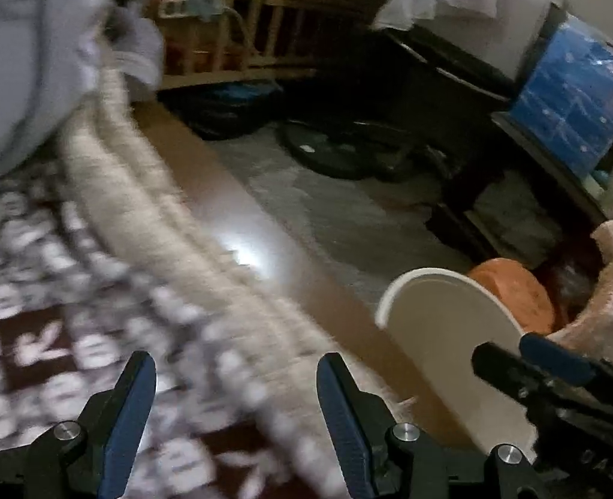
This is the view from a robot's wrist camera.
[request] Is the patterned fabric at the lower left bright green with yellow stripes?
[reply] No, the fabric at the lower left is dark brown with a whitish floral pattern.
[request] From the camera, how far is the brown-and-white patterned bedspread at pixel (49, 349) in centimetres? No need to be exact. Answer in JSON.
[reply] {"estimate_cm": 18}
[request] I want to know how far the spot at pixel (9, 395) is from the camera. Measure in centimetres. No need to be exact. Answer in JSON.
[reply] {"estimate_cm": 15}
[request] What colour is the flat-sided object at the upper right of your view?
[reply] The flat-sided object at the upper right is blue.
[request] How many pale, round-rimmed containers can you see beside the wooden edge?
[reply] There is one pale, round-rimmed container beside the wooden edge.
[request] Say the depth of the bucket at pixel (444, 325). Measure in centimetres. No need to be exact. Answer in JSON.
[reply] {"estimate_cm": 50}
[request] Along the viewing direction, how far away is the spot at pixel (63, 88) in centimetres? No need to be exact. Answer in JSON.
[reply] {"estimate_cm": 20}
